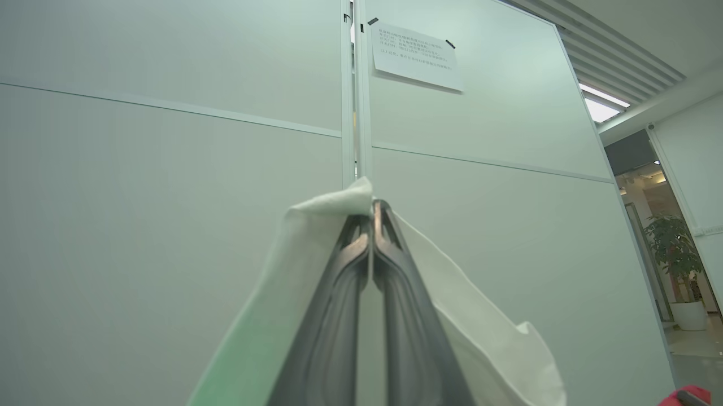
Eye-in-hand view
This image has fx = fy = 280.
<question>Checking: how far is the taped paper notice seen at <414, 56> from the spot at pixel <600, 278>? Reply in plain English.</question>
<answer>It comes to 79.2 centimetres.</answer>
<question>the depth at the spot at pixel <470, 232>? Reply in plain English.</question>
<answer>The camera is 63.3 centimetres from the spot at pixel <470, 232>.</answer>
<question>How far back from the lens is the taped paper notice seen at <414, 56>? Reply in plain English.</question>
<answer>The depth is 75.7 centimetres.</answer>
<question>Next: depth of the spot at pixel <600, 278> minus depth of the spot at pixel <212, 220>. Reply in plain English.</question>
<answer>Roughly 26.9 centimetres.</answer>
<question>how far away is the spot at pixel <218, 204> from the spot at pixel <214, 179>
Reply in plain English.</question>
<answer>4.6 centimetres</answer>
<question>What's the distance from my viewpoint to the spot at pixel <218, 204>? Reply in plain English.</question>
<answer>Roughly 46.9 centimetres.</answer>
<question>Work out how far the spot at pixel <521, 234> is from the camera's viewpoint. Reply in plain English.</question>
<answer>Its depth is about 68.4 centimetres.</answer>
